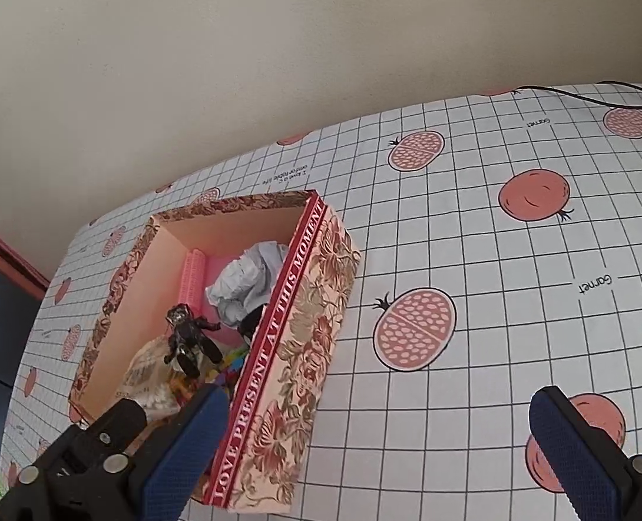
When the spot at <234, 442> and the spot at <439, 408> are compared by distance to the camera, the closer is the spot at <234, 442>.
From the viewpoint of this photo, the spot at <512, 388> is 19.5 centimeters away.
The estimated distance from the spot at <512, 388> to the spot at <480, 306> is 6.5 centimeters.
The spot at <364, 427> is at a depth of 22.4 centimeters.
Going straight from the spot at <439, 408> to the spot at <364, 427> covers 5.2 centimeters.
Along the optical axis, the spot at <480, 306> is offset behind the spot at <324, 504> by 3.5 centimeters.
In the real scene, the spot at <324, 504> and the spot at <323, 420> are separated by 6.2 centimeters, point to point.
